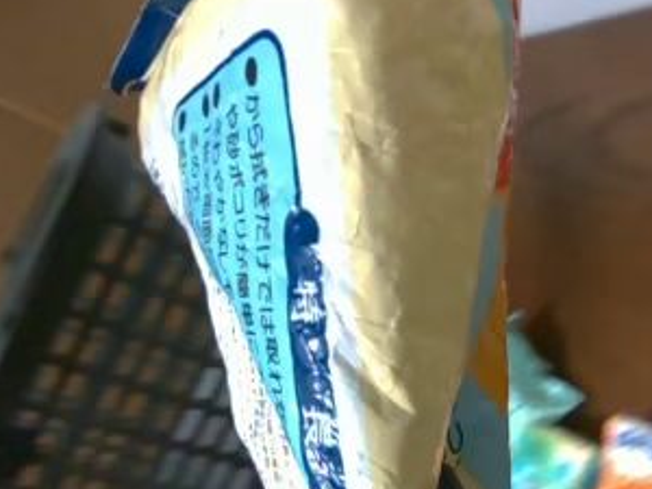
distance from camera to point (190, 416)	559 mm
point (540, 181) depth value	506 mm
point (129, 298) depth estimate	518 mm
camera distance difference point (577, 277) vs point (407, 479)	371 mm
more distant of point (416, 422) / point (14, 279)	point (14, 279)
